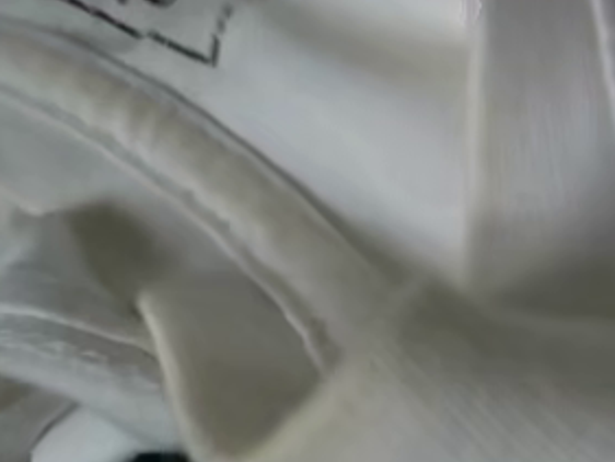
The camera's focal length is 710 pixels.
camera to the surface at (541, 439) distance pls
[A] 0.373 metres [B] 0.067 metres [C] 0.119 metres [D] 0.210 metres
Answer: [B]
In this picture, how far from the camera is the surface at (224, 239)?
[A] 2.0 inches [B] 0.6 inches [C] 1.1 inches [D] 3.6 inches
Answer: [D]
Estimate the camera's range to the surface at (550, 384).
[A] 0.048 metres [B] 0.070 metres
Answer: [B]
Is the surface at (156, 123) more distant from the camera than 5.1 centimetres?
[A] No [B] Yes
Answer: [B]
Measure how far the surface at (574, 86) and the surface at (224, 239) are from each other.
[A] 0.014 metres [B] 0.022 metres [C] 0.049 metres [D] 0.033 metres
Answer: [C]
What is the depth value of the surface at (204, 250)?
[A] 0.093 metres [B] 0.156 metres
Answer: [A]
